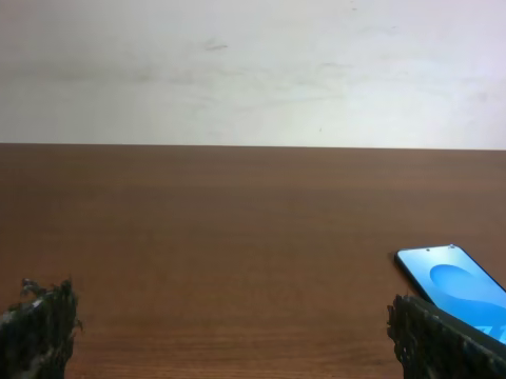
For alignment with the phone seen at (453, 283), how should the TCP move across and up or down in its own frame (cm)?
20.8 cm to the right and 15.5 cm down.

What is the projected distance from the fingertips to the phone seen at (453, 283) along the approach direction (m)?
0.186 m.

